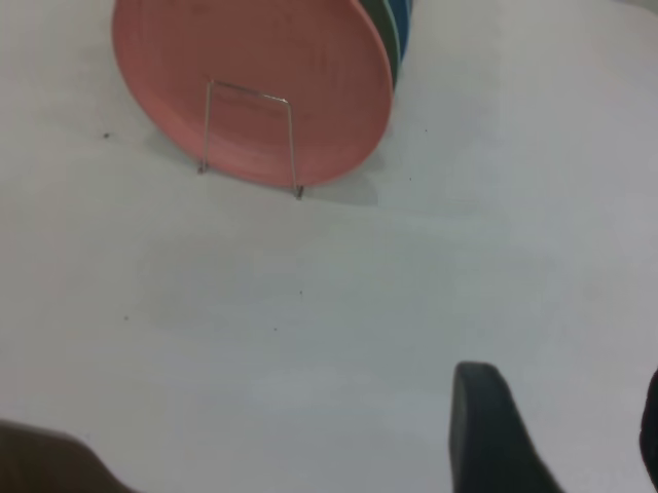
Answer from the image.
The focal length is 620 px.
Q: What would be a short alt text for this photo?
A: Colourful plates in a wire rack on a white surface
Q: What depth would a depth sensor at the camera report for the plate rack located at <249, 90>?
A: 46cm
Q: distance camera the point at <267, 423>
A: 42cm
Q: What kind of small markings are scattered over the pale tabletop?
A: Small dark specks
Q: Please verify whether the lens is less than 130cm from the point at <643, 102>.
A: yep
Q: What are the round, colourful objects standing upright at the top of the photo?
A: Plates
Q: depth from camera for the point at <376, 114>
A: 44cm
